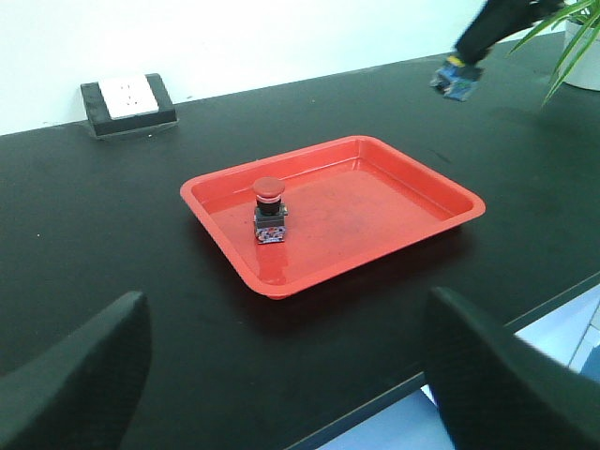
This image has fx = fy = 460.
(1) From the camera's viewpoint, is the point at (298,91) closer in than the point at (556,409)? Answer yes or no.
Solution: No.
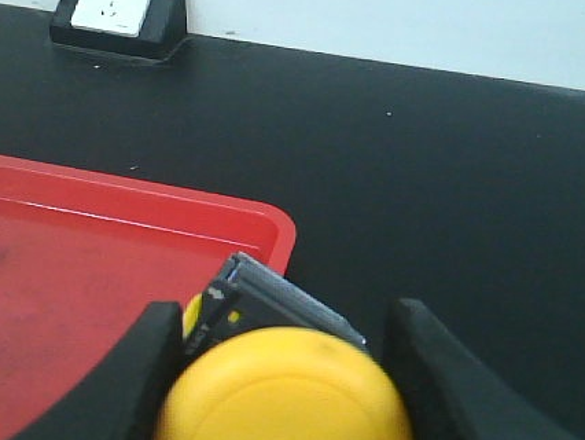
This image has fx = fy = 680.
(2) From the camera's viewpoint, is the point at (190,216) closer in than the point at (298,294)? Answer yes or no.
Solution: No.
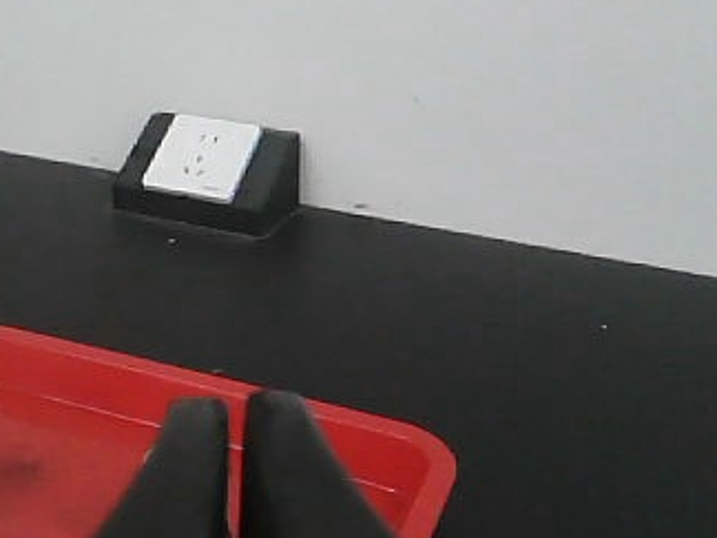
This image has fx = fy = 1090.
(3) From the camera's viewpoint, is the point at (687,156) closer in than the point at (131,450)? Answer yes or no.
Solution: No.
